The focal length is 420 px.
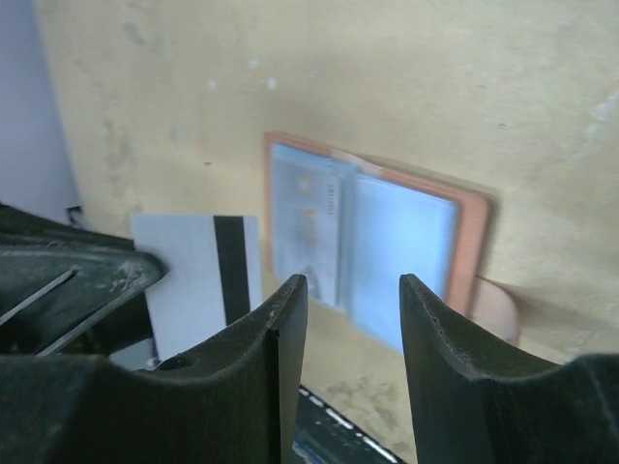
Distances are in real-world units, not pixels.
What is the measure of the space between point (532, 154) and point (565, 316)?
0.231ft

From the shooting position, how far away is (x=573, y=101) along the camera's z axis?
0.473 feet

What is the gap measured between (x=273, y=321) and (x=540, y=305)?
0.436ft

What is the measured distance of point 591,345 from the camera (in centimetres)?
16.1

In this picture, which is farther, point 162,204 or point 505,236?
point 162,204

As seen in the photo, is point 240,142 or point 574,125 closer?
point 574,125

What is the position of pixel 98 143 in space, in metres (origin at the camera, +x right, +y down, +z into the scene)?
(-0.253, -0.107, 0.539)

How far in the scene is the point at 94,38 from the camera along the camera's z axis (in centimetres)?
45.7

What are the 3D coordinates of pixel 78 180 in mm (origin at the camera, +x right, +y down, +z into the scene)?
(-331, -75, 647)

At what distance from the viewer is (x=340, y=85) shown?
0.741 ft

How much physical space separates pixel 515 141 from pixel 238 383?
15.1 cm

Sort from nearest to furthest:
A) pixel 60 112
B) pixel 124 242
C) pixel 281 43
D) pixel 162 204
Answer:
1. pixel 124 242
2. pixel 281 43
3. pixel 162 204
4. pixel 60 112

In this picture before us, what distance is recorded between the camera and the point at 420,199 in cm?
19.7

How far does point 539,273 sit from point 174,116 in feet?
1.04

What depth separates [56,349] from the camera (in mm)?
196

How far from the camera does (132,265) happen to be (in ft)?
0.62

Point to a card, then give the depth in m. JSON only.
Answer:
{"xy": [192, 275], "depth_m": 0.196}

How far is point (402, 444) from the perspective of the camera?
0.881 ft
